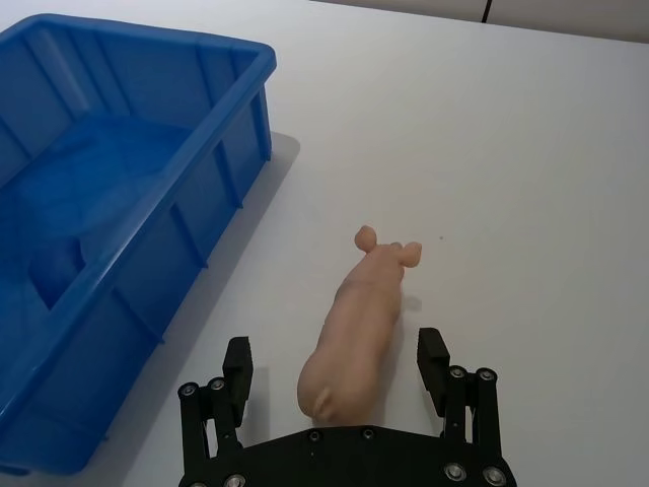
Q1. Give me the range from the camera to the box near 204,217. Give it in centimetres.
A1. Around 21.8 centimetres.

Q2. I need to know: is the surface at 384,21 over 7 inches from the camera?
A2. Yes.

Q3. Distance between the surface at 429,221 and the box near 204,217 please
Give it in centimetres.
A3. Around 13.8 centimetres.

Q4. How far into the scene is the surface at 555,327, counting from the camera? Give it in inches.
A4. Around 8.2 inches.

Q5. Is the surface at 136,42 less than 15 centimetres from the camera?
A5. No.

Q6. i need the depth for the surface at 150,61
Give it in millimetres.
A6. Around 265 millimetres.

